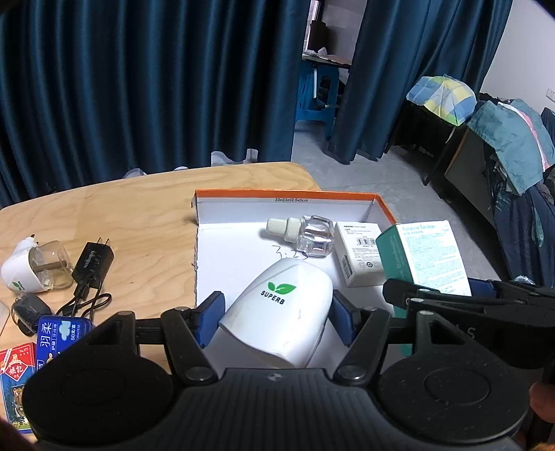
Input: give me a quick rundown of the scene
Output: A black gripper is holding a rounded white item over a white box with an orange rim, which has a few small items in it. The box sits on a wooden table with more small items on the left. Dark blue hangings and a grey floor are in the background.
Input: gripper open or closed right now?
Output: It's closed around an object held between its two black fingers.
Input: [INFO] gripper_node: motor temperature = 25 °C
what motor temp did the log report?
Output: 25 °C
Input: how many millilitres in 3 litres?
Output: 3000 mL
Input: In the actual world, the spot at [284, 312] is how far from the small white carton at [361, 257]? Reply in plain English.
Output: The distance is about 17.5 centimetres.
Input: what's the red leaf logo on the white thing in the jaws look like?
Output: The leaf logo is actually green, with two small leaves.
